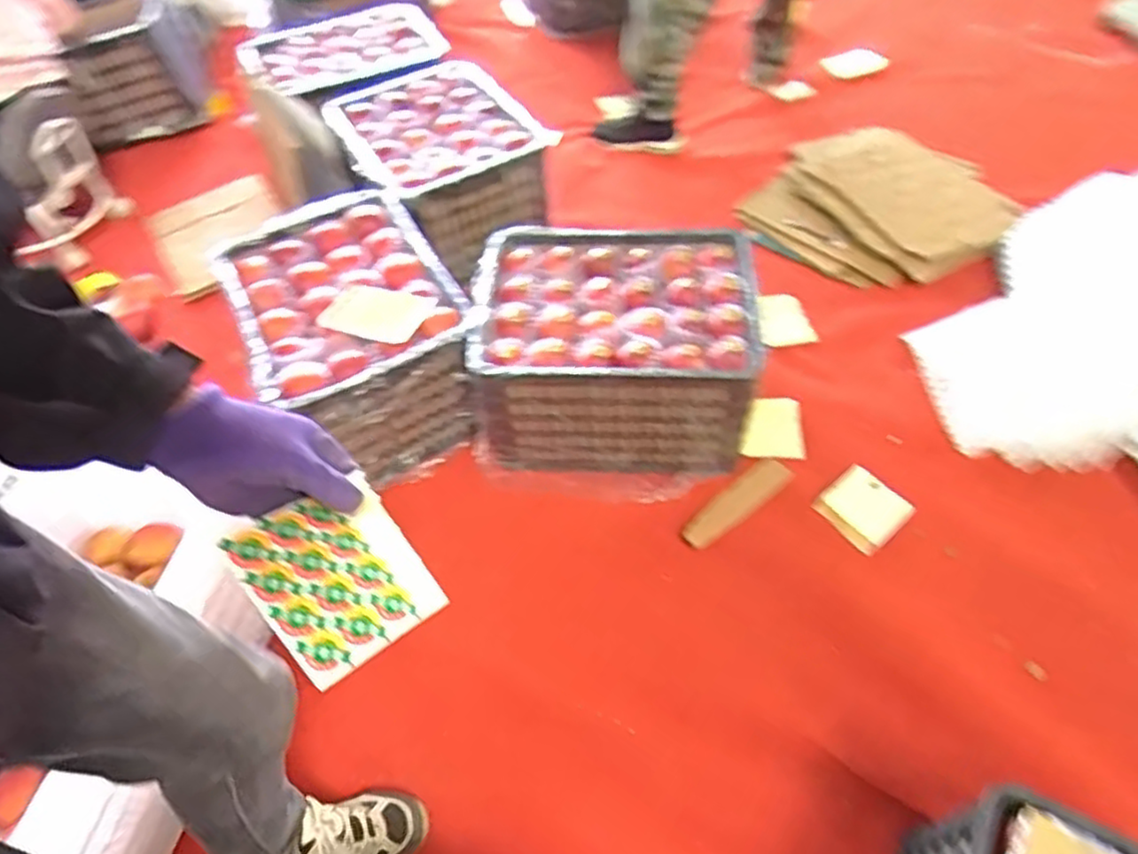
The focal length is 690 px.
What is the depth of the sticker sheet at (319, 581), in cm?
47.4
